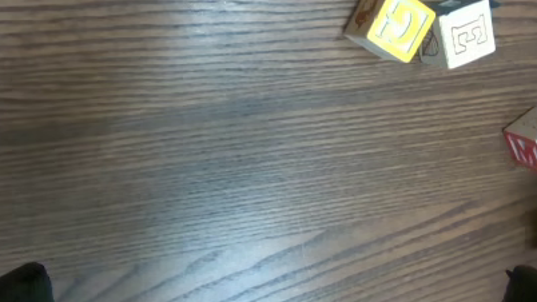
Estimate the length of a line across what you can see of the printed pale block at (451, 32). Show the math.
Actual size ≈ 3.4 cm
Edge pixels: (428, 35), (492, 29)
Size in the image = √((492 - 428)² + (35 - 29)²) = 64 px
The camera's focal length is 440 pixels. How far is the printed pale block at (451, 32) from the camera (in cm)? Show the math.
Depth = focal length × actual size / size in the image = 440 × 3.4 / 64 = 23.4 cm
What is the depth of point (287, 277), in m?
0.28
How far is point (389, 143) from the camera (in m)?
0.28
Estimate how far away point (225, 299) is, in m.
0.28
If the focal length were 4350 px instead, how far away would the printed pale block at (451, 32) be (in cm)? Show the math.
Depth = focal length × actual size / size in the image = 4350 × 3.4 / 64 = 231.1 cm
